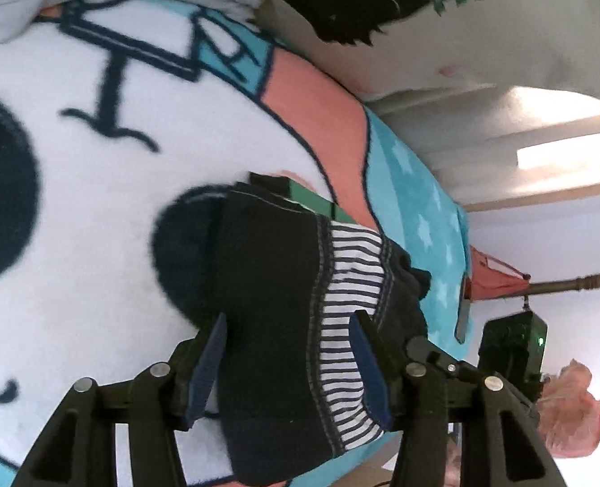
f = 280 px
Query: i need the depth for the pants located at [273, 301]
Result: 4.9 inches
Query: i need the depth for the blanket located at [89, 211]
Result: 3.8 inches
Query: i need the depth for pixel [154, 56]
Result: 4.5 inches
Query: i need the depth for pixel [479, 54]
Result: 5.0 inches
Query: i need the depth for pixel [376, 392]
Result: 3.0 inches
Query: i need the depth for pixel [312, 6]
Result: 5.2 inches
